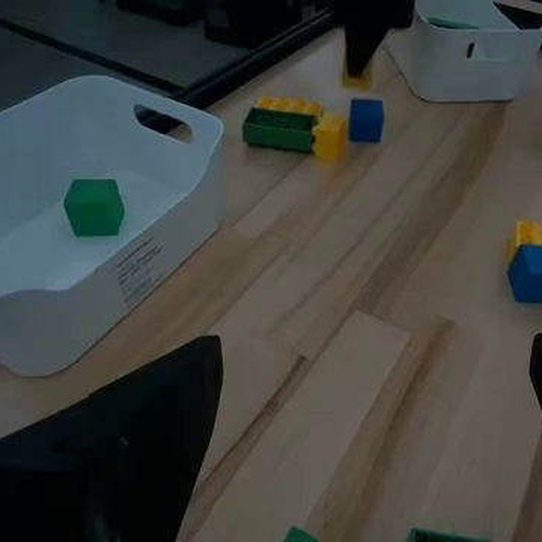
### To push the green block at pixel (91, 202) closer to the small orange block at pixel (328, 130), which way in the camera image should the gripper shove it, left or right?
right

### Which of the small orange block at pixel (328, 130) or the blue block at pixel (539, 271) would a wiper moving downward from the image's top border reach sooner?
the small orange block

### Which appears later when sweeping across the photo from right to left, the blue block at pixel (539, 271) or the small orange block at pixel (328, 130)?
the small orange block

### If this photo were flipped vertically, would the blue block at pixel (539, 271) appear on the left or right side of the gripper?
right

